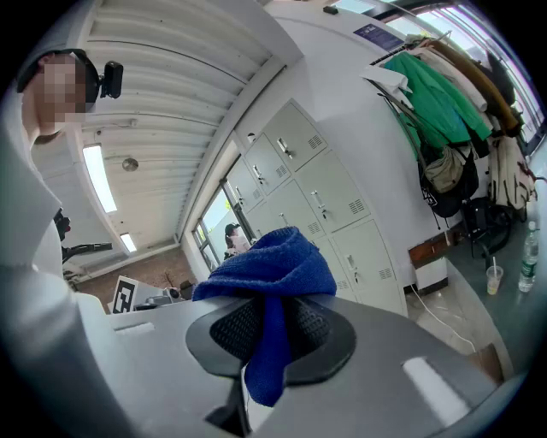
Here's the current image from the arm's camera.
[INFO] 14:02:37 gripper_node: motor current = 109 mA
I'd like to know the distance between pixel (183, 187) and the blue cloth @ (273, 260).
=> 3085 mm
What's the camera depth reading for the blue cloth @ (273, 260)?
=> 87 mm
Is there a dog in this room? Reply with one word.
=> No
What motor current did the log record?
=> The log recorded a motor current of 109 mA.
what depth is pixel (361, 300) at
=> 707 mm
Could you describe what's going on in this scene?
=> A gripper is holding a bunched-up blue cloth in a room with a corrugated white ceiling and a wall of grey lockers. A person wearing a head-mounted device stands at the left, and clothes and bags hang on a rack at the right.
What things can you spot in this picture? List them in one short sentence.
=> I can see a blue cloth in a gripper, grey lockers, hanging clothes, bags, a plastic bottle, a drink cup, ceiling lights and a person with headgear.
